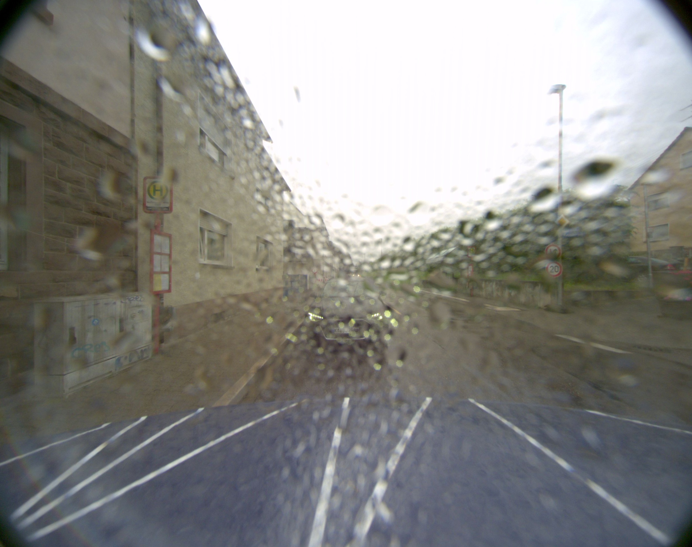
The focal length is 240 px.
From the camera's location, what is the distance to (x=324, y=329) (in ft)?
14.9

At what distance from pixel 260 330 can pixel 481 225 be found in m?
16.2

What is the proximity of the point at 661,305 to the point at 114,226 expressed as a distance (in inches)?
502

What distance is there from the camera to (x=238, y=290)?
8210 mm

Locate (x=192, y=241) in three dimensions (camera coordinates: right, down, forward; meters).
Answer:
(-3.67, -0.82, 5.74)

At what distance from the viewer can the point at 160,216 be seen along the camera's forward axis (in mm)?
4056

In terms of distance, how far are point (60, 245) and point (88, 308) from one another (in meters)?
0.87

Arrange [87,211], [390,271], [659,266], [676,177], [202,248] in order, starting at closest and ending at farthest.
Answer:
1. [87,211]
2. [202,248]
3. [659,266]
4. [676,177]
5. [390,271]

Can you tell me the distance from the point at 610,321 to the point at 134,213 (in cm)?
1232

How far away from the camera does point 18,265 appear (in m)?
2.71

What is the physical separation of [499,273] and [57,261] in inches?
741

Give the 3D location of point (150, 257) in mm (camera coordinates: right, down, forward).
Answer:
(-3643, -339, 4497)

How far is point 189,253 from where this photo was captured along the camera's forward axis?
5663 millimetres

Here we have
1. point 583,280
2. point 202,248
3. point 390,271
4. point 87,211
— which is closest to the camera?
point 87,211

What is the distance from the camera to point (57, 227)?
3084mm

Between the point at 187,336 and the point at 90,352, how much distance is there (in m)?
2.51

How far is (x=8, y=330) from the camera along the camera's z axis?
102 inches

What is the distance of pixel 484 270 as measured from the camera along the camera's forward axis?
1766 centimetres

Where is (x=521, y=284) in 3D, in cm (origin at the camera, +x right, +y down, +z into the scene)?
(760, 37, 1059)

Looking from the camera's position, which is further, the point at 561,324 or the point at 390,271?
the point at 390,271

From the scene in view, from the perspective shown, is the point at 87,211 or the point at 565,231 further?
the point at 565,231

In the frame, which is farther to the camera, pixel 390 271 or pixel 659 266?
pixel 390 271

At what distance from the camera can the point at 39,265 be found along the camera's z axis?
2.90 meters
